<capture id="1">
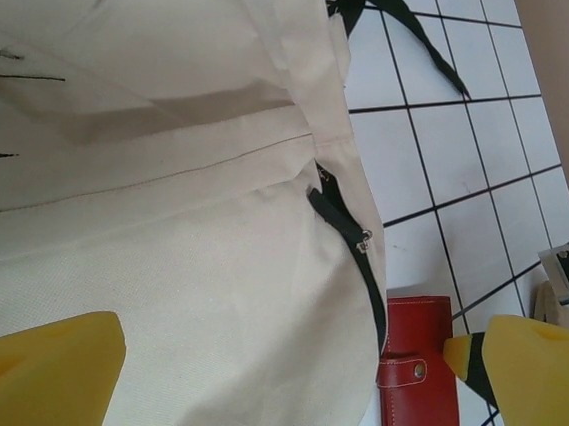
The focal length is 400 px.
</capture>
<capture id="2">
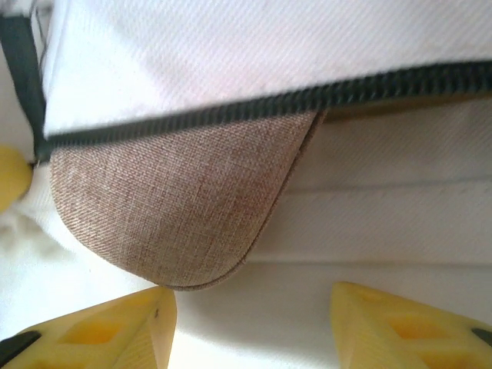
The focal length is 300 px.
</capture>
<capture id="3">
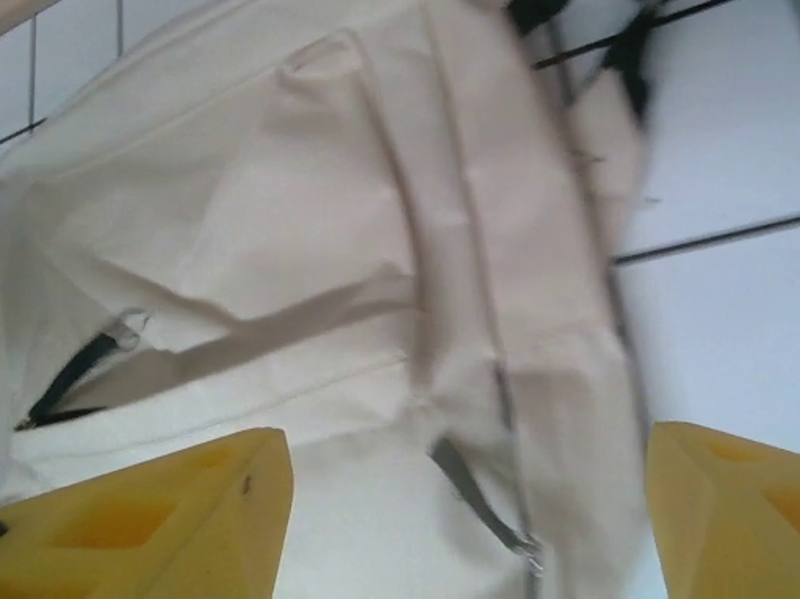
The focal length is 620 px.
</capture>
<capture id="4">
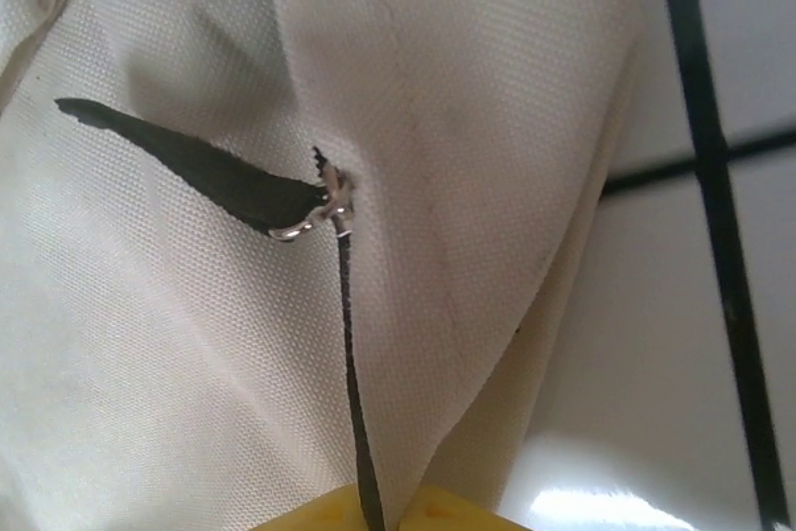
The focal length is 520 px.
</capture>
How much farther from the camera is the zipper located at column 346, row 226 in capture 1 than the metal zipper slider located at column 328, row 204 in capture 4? 16.6 centimetres
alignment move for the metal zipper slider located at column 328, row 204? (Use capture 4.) Left: 0.9 centimetres, up: 5.2 centimetres
